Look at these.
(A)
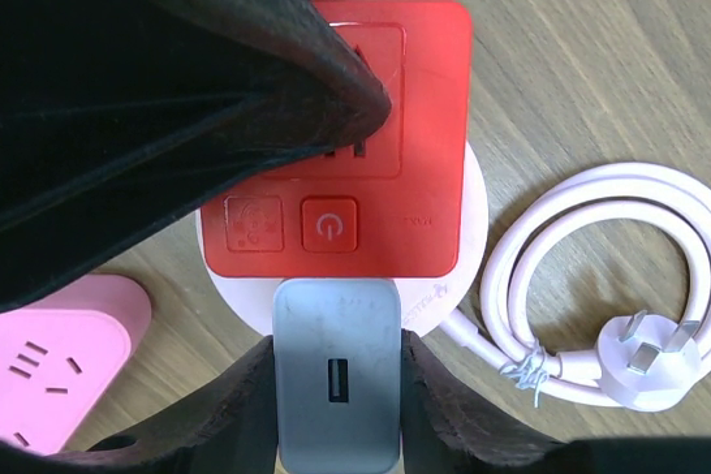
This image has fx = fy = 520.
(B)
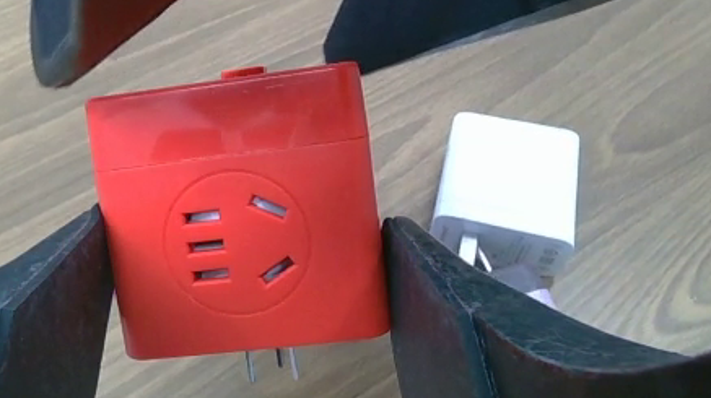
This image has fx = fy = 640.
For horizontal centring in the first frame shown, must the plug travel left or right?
left
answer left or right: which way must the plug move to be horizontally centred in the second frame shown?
right
